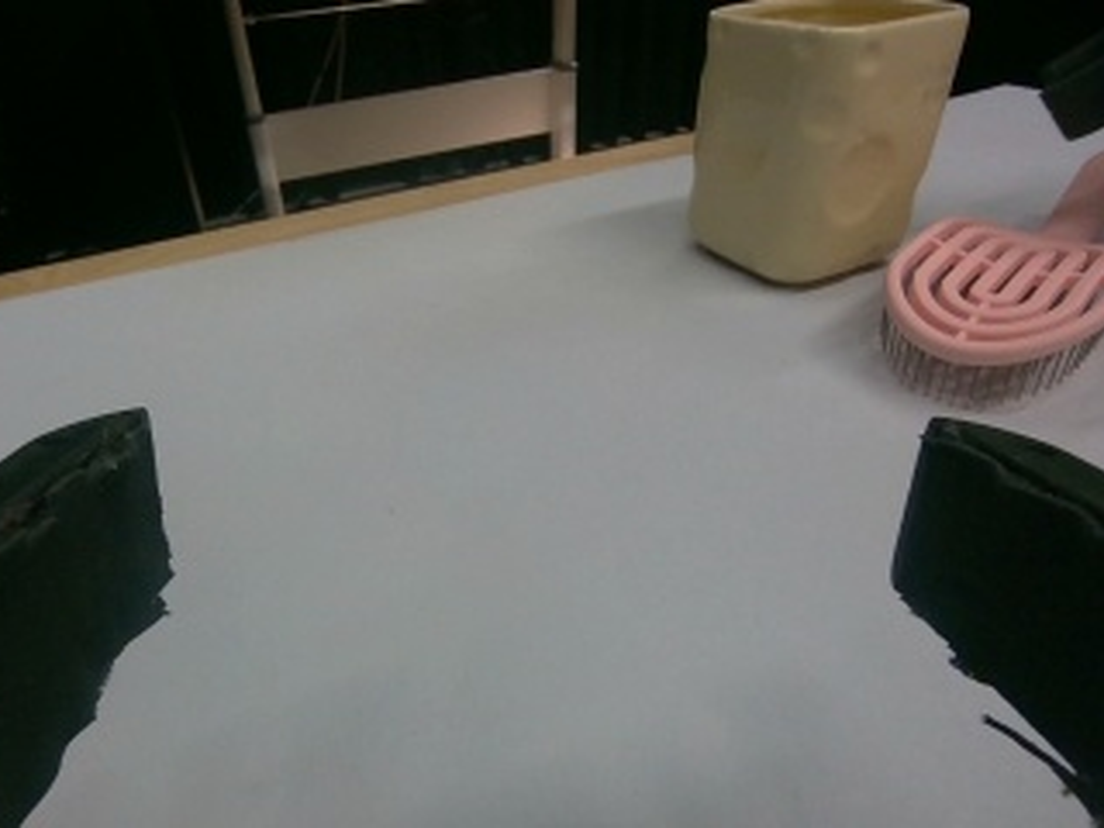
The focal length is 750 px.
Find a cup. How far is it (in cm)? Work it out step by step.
Pixel: (826, 74)
Edge pixels: (700, 128), (930, 147)
Size in the image = √((930 - 700)² + (147 - 128)²) = 231 px
Physical size ≈ 9.7 cm
Depth = focal length · physical size / size in the image = 750 · 9.7 / 231 = 31.5 cm
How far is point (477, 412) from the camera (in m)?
0.284
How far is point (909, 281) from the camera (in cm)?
28.8
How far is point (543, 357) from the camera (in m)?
0.314
